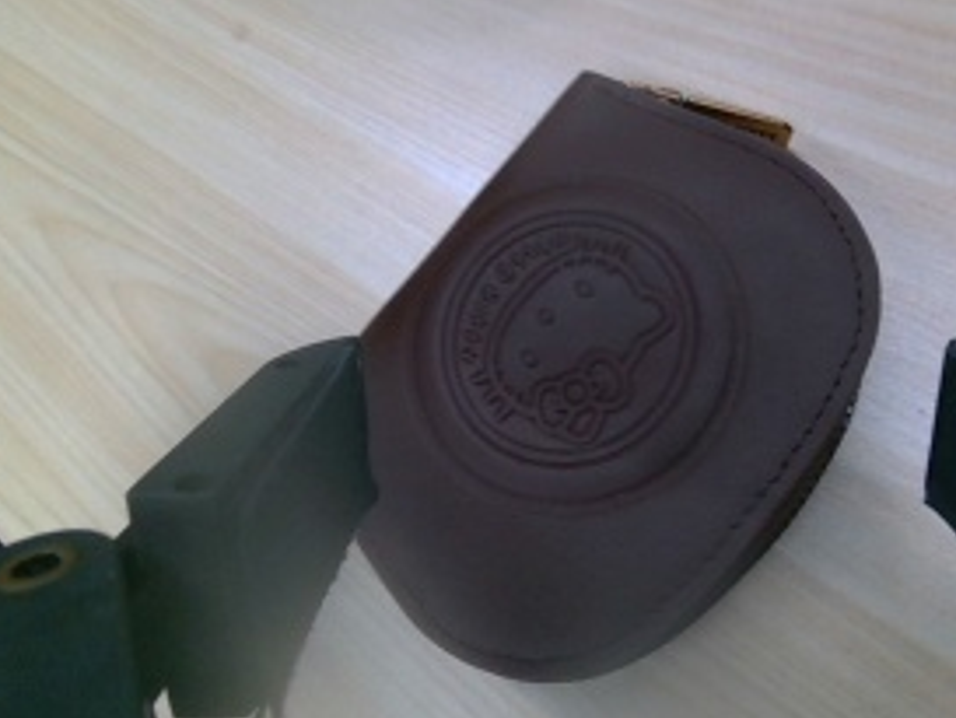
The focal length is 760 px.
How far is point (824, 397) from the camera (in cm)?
12.8
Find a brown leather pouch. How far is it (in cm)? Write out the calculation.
Position in the image: (621, 341)
Opposite edges: (415, 618), (799, 162)
Apparent size = sqrt((799 - 415)^2 + (618 - 162)^2) = 596 px
Real size ≈ 10.8 cm
Distance from the camera = focal length * real size / apparent size = 760 * 10.8 / 596 = 13.8 cm
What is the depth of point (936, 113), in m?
0.16
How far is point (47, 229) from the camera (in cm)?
22.4
